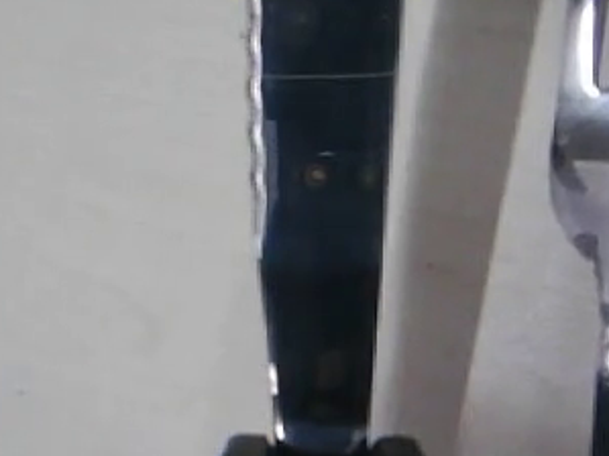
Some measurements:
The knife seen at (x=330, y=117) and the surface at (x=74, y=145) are 9cm apart.
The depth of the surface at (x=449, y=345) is 15cm.
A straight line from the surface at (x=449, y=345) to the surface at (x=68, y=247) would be 7cm long.
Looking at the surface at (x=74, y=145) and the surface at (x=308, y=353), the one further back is the surface at (x=74, y=145).
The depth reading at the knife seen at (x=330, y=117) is 10cm.
